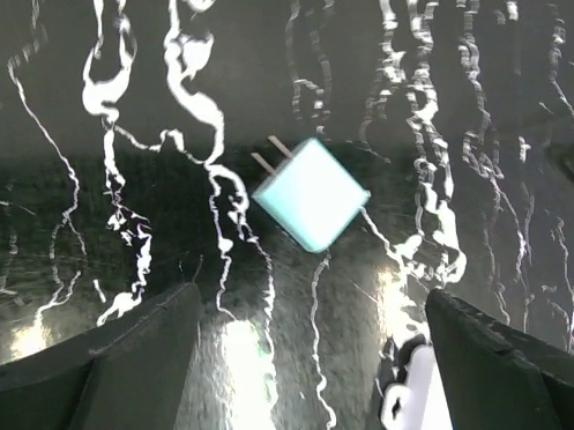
Report the depth value at the surface at (534, 124). 12.0 in
Which of the surface at (382, 394) or the surface at (135, 202) is the shorter distance from the camera? the surface at (135, 202)
I need the actual distance from the surface at (25, 282) to the teal plug near (310, 193), not the on-screen one. 5.4 in
Report the depth value at the surface at (25, 282). 8.3 in
